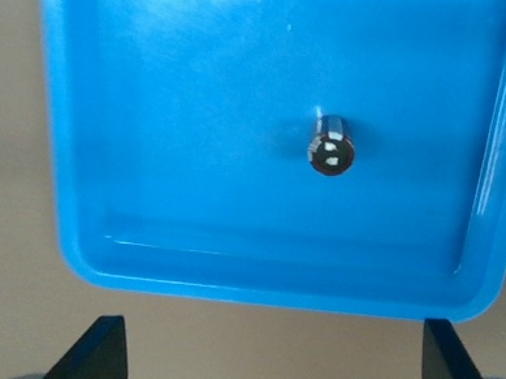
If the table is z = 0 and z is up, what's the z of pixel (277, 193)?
Its height is 0.0 centimeters.
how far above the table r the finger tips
The drop is 22.3 centimeters.
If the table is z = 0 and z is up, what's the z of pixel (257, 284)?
It's 2.5 centimeters up.
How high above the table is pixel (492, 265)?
Its height is 3.1 centimeters.
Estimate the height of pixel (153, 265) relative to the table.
It's 1.8 centimeters up.
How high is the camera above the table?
It's 35.8 centimeters up.
